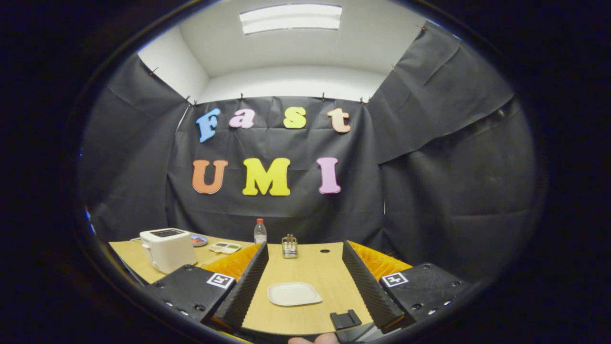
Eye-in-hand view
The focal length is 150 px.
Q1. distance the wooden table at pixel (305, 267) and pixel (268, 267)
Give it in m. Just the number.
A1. 0.16

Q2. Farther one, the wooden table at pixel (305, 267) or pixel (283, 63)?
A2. pixel (283, 63)

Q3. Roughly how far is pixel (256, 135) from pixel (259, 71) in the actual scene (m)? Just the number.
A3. 1.22

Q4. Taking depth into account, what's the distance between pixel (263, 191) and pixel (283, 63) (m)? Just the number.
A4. 1.94

